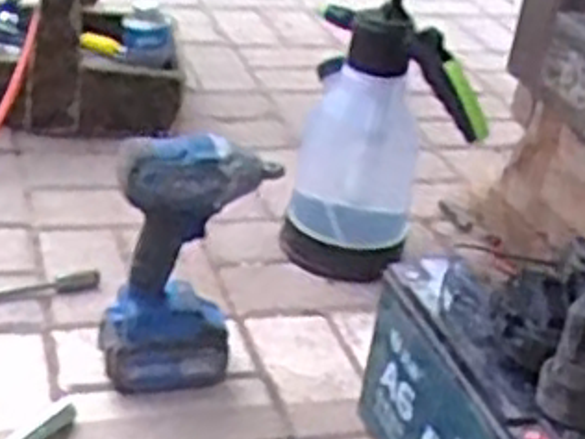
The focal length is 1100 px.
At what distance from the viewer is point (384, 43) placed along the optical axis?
1117 millimetres

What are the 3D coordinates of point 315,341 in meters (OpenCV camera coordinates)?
(0.023, 0.123, 1.120)

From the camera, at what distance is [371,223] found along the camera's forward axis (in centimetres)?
125.2

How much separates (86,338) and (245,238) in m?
0.234

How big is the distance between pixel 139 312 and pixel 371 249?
0.341 meters

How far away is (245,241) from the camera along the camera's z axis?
1.229 meters

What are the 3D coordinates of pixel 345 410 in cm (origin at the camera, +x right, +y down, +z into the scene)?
(4.8, 17.6, 102.7)

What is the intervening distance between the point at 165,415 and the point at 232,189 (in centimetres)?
21.8

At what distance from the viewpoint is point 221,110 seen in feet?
5.139

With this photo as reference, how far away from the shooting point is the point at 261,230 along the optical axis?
1.236 meters

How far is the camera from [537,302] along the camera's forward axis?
0.860 m

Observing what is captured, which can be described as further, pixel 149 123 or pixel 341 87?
pixel 149 123

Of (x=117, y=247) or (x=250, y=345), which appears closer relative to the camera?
(x=250, y=345)

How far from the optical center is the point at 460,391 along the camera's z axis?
33.62 inches

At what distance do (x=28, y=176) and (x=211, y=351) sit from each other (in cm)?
44.1

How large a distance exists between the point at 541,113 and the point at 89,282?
0.530m

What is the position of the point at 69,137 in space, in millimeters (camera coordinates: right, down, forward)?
(-291, -106, 1413)

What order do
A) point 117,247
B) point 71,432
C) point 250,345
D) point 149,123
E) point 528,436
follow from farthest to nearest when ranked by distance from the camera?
point 149,123 → point 117,247 → point 250,345 → point 71,432 → point 528,436

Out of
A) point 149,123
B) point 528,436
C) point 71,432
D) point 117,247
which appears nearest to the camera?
point 528,436

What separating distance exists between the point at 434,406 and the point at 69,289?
1.384 ft

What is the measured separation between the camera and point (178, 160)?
0.916 meters

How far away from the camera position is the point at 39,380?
1000mm
